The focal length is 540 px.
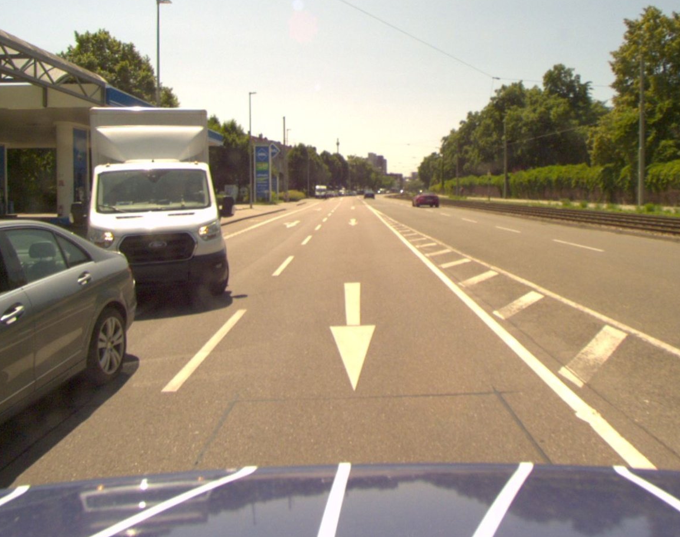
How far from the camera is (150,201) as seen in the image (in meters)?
8.40

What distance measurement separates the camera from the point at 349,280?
10.1 meters

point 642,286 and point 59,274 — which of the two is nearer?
point 59,274

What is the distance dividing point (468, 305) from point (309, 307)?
89.5 inches

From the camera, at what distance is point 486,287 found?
8.87m

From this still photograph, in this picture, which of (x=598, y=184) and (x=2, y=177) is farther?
(x=598, y=184)

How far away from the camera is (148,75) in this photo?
45626 millimetres

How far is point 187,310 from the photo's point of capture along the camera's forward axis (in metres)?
8.15

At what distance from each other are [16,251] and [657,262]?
11898mm

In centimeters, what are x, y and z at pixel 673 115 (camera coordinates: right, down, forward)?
(2370, -1091, 3675)

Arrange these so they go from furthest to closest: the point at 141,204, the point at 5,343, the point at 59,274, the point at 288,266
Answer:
the point at 288,266 > the point at 141,204 > the point at 59,274 > the point at 5,343

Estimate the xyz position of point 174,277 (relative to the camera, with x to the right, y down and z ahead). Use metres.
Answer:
(-2.22, 0.09, 7.33)

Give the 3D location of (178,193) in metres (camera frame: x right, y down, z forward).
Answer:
(-2.76, -1.32, 9.10)

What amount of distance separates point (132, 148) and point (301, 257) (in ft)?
17.6

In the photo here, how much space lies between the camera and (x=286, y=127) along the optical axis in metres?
66.8

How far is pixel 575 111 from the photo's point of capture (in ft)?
225

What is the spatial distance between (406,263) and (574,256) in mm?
4135

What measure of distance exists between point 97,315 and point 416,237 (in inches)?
560

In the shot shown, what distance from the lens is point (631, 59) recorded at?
41967mm

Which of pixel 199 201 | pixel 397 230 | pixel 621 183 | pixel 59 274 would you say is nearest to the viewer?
pixel 59 274

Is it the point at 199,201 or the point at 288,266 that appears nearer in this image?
the point at 199,201

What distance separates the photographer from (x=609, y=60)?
43453 millimetres

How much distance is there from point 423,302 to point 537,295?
5.77ft
